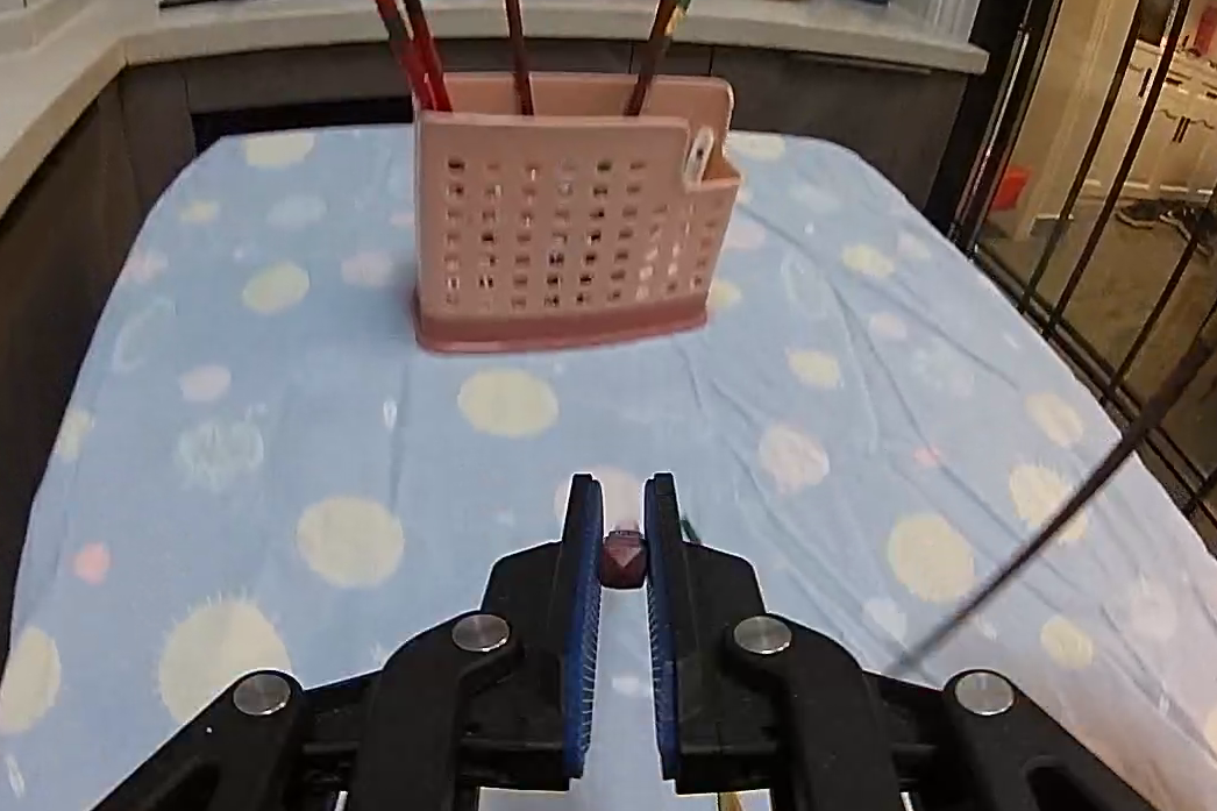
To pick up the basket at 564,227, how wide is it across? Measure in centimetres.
Maybe 17.8 cm.
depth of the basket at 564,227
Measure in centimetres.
Roughly 38.0 cm.
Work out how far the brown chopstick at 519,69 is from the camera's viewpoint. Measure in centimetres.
I'd say 37.8 cm.
